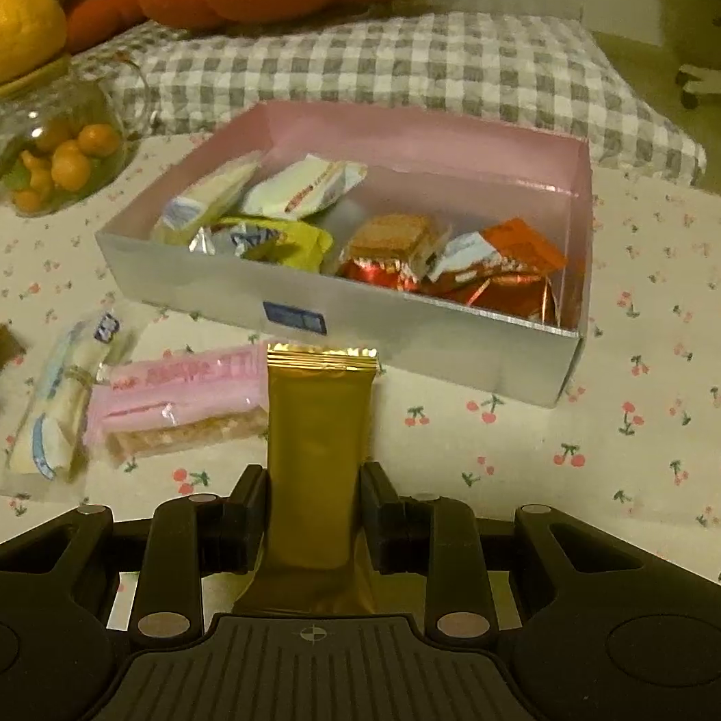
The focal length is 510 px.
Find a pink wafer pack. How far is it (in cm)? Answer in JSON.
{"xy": [185, 400], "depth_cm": 20.1}
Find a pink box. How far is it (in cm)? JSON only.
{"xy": [459, 169], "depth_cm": 34.7}
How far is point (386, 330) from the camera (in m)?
0.22
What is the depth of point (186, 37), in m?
0.49
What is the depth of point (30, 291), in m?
0.33
